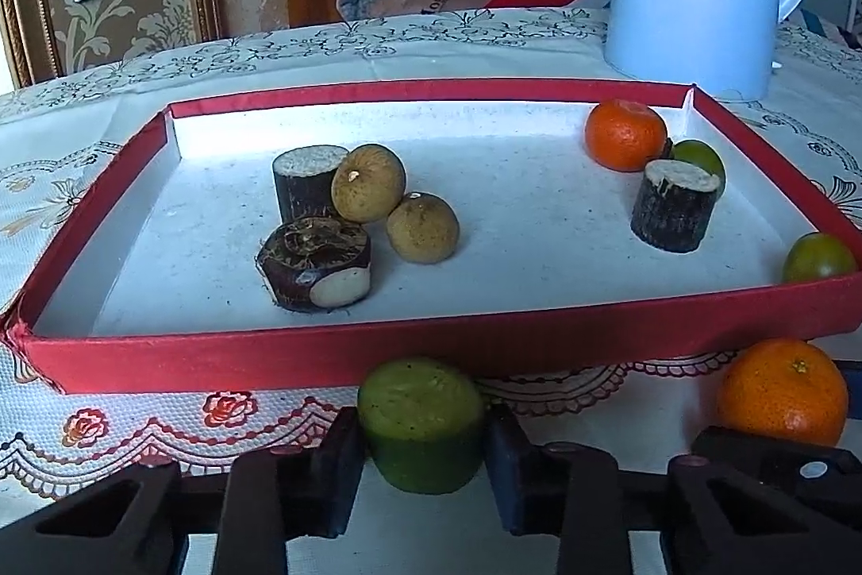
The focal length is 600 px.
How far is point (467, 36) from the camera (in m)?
0.54
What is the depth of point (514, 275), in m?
0.23
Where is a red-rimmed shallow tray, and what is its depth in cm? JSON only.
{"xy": [149, 293], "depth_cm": 22.7}
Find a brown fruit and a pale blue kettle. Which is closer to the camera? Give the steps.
Brown fruit: pixel (370, 182), depth ≈ 21.9 cm
Pale blue kettle: pixel (700, 3), depth ≈ 38.4 cm
Comparison: 21.9 < 38.4
Closer to the camera: brown fruit
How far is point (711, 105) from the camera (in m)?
0.31
